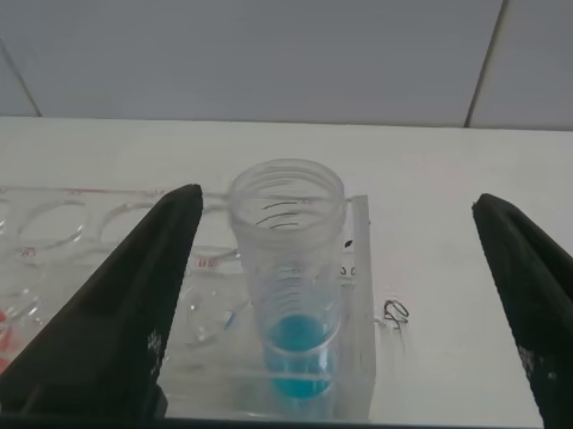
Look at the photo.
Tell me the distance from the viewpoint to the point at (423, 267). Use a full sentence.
In this image, the depth of the point at (423, 267) is roughly 23.0 centimetres.
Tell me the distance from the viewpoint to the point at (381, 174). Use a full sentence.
In this image, the depth of the point at (381, 174) is roughly 29.6 centimetres.
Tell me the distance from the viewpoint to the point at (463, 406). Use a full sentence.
In this image, the depth of the point at (463, 406) is roughly 17.2 centimetres.
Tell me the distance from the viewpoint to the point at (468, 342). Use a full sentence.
In this image, the depth of the point at (468, 342) is roughly 19.5 centimetres.
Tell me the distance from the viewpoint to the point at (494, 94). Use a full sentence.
In this image, the depth of the point at (494, 94) is roughly 31.2 centimetres.
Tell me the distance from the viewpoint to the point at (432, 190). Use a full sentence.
In this image, the depth of the point at (432, 190) is roughly 28.0 centimetres.
